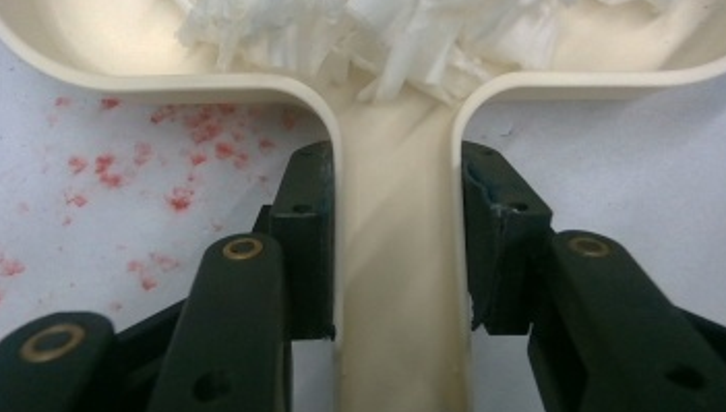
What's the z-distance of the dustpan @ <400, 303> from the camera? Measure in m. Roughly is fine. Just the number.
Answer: 0.09
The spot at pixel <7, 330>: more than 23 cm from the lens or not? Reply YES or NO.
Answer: NO
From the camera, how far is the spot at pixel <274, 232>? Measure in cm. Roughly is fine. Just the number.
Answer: 7
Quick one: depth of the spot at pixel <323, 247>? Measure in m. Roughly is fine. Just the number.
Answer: 0.07
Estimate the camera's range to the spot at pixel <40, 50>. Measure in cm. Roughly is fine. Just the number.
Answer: 9
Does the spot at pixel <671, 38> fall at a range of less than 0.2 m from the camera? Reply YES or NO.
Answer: YES
